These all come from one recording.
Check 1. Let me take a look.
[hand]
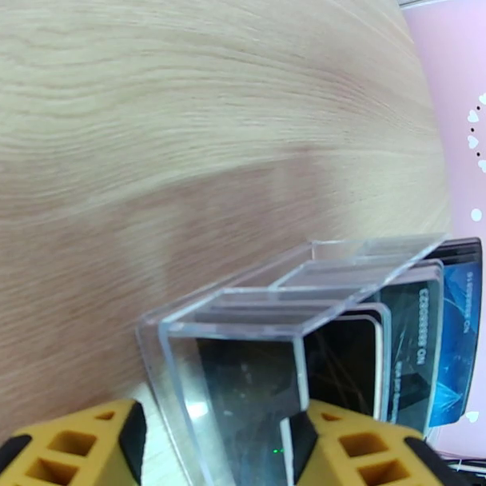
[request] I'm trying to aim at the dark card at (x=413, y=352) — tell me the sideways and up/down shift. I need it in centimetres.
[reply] right by 6.4 cm and up by 1.3 cm
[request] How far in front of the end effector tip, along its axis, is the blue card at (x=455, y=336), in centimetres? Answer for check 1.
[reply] 2.0 cm
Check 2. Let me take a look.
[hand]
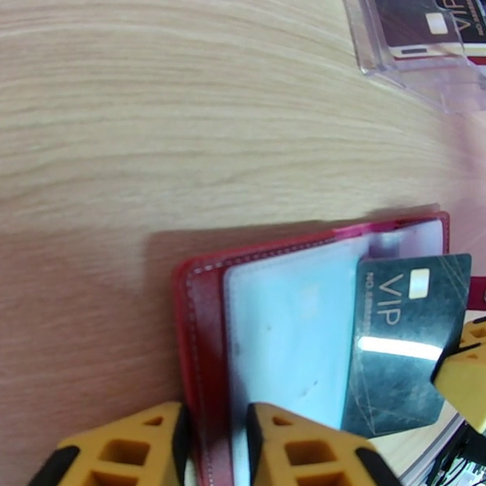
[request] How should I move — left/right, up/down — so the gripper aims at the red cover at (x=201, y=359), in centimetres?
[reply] left by 0.5 cm and up by 2.0 cm
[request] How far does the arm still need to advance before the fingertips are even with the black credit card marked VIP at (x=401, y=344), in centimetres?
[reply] 2.4 cm
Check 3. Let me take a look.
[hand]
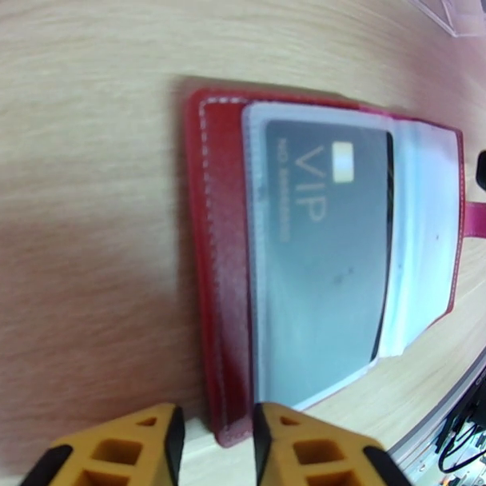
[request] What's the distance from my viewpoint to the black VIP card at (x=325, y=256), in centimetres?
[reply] 9.4 cm
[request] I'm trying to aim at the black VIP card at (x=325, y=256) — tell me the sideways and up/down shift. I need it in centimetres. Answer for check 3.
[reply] right by 3.1 cm and up by 4.0 cm
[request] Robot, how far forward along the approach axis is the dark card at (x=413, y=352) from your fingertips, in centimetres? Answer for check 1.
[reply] 0.7 cm
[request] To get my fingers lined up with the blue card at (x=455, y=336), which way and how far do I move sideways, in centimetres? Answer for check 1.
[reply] right by 10.0 cm
